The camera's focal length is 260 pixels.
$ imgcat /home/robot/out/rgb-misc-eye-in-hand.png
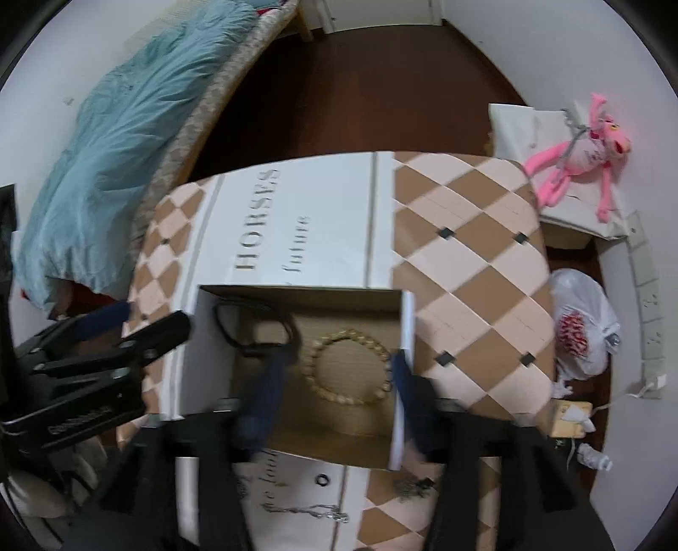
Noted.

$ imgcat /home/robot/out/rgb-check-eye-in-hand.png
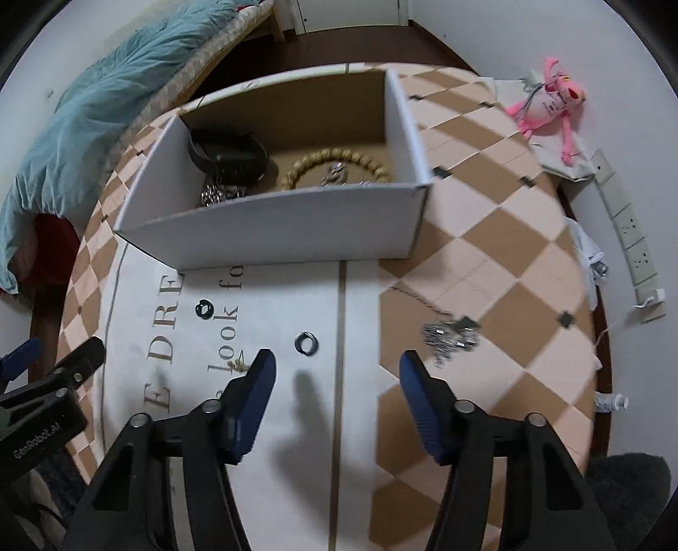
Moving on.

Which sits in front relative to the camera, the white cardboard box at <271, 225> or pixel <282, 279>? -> The white cardboard box at <271, 225>.
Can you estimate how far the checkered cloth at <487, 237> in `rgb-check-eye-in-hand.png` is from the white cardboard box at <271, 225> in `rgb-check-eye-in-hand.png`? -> 14.1 centimetres.
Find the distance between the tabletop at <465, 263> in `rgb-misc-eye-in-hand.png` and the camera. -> 22.6 centimetres.
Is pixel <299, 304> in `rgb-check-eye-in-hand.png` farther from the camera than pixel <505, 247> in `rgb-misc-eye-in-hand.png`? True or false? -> False.
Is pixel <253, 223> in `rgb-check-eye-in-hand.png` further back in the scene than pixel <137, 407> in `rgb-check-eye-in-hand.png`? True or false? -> False.
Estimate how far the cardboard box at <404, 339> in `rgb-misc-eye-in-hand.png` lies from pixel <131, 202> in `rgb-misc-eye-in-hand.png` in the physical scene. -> 50.8 centimetres.
